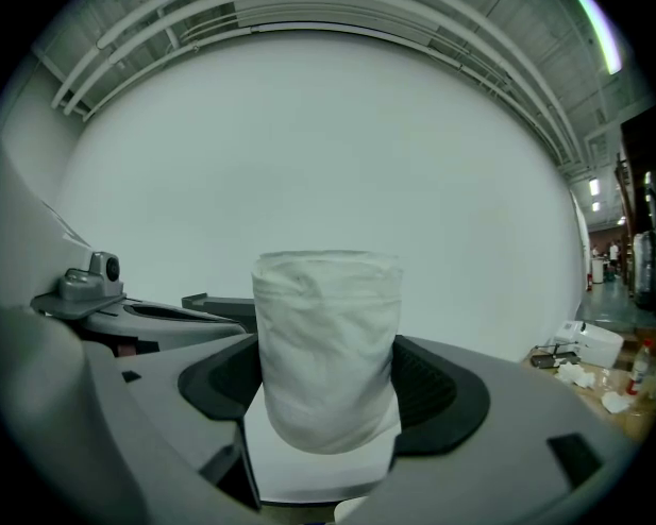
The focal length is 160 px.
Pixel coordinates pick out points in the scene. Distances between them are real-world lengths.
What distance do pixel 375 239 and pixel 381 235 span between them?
18 millimetres

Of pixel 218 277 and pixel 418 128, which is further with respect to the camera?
pixel 418 128

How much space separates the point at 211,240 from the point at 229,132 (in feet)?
1.088

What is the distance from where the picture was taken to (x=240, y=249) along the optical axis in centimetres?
33.7

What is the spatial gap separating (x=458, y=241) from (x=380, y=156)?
341 mm

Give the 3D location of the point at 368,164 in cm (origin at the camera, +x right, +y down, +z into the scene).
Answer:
(10.9, -26.4, 38.3)

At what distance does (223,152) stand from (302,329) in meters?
0.512

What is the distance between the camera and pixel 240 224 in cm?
34.0

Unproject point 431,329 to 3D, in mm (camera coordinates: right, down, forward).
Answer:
(280, 185, 377)

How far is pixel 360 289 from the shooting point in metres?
0.065

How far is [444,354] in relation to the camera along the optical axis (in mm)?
50

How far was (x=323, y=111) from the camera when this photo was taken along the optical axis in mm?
382

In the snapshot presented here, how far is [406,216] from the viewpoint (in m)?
0.386

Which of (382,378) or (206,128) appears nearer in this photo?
(382,378)

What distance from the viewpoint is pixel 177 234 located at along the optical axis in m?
0.316

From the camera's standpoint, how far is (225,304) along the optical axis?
24.1 centimetres

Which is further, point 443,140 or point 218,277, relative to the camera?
point 443,140

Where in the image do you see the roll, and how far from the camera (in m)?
[325,349], 0.061 m
